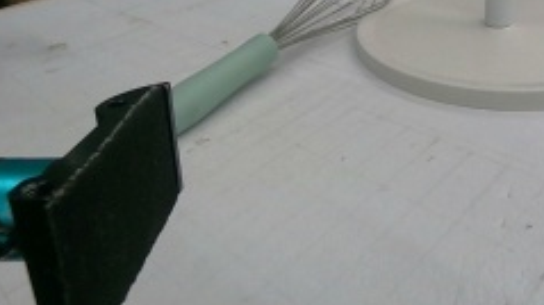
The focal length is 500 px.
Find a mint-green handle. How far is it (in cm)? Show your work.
Pixel: (210, 85)
Endpoints: (209, 64), (230, 93)
Size in pixels = sqrt((230 - 209)^2 + (93 - 64)^2) = 36 px
Physical size ≈ 2.3 cm
Depth = focal length * physical size / size in pixels = 500 * 2.3 / 36 = 31.9 cm
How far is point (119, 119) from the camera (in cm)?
7.9
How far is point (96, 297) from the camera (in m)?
0.068
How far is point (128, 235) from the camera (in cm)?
7.8
